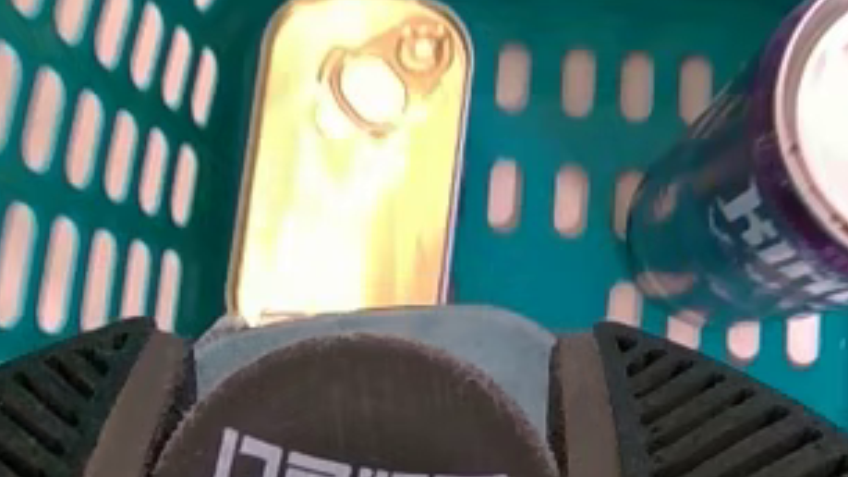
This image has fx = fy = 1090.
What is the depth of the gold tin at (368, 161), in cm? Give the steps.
Actual span ≈ 5.5 cm
Endpoints: (250, 148), (459, 172)
Span in pixels = sqrt((459 - 250)^2 + (172 - 148)^2) = 210 px
Depth = focal length * actual span / span in pixels = 1090 * 5.5 / 210 = 28.5 cm
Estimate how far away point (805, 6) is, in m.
0.18
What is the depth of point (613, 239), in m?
0.33
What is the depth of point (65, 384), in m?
0.11
